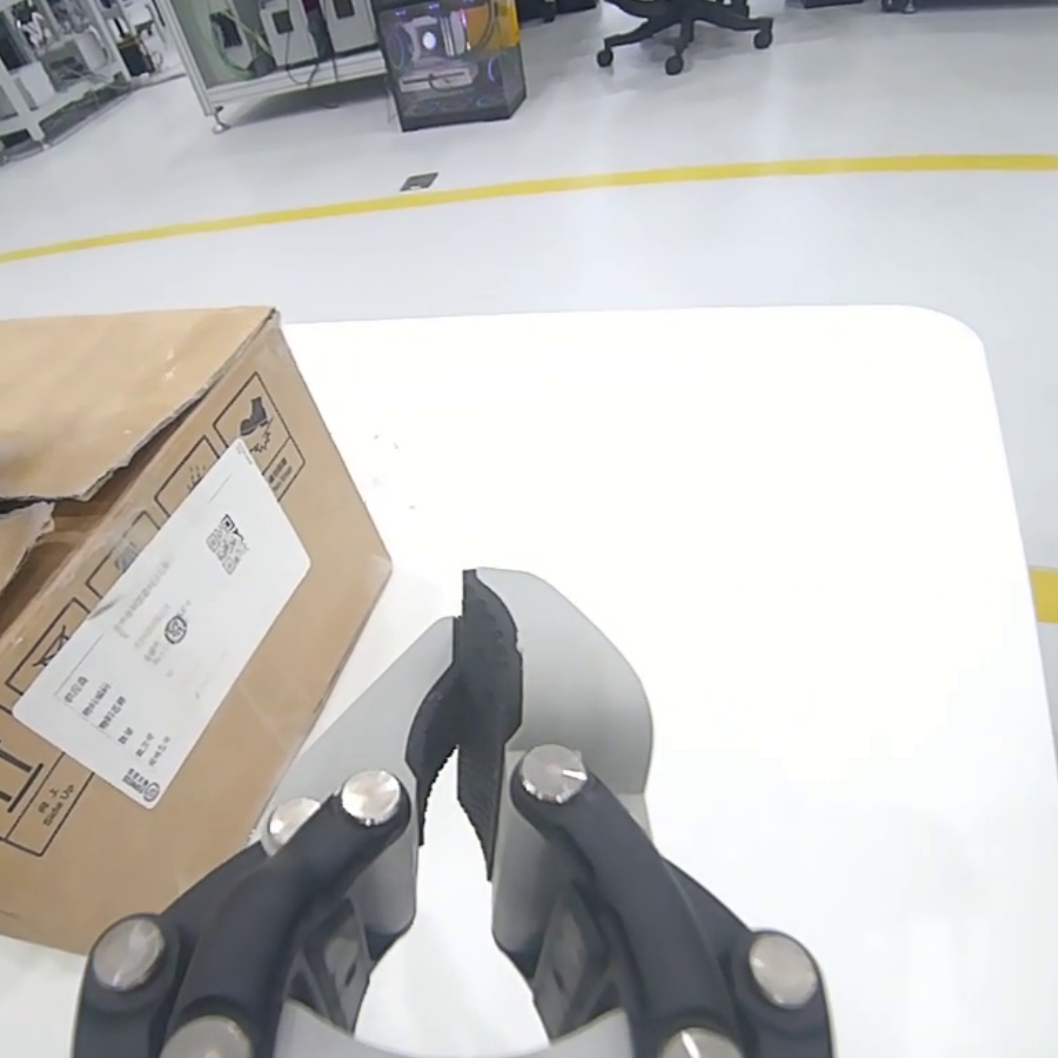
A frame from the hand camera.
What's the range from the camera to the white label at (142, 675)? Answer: Around 9.4 inches.
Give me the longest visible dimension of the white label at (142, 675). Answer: It comes to about 5.0 inches.
